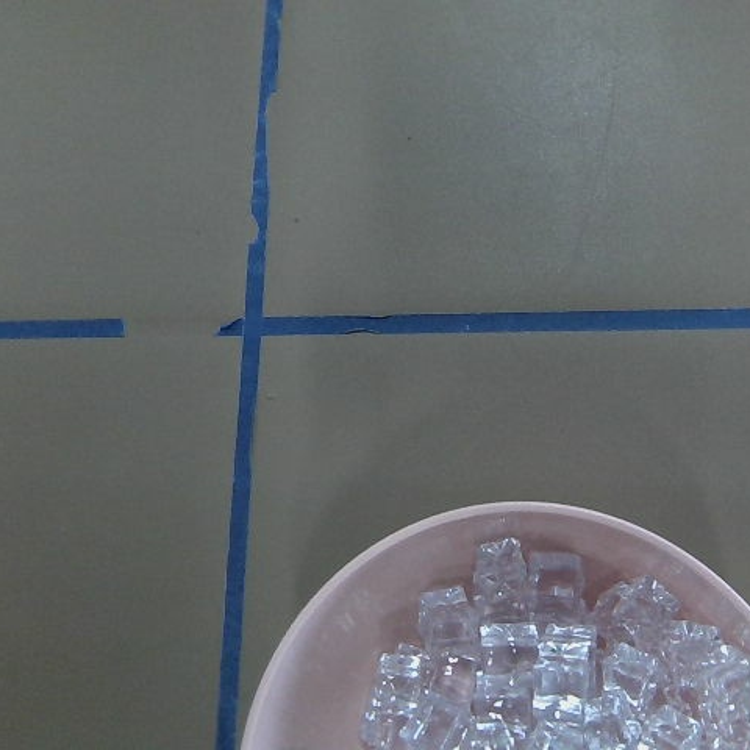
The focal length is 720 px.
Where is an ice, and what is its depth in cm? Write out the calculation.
Location: (447, 617)
Endpoints: (448, 588), (448, 650)
Apparent span = 650 − 588 = 62 px
Real span ≈ 2.6 cm
Depth = focal length × real span ÷ apparent span = 720 × 2.6 ÷ 62 = 30.2 cm
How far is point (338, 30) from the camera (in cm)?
40.5
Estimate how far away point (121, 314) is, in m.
0.392
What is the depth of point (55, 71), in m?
0.420
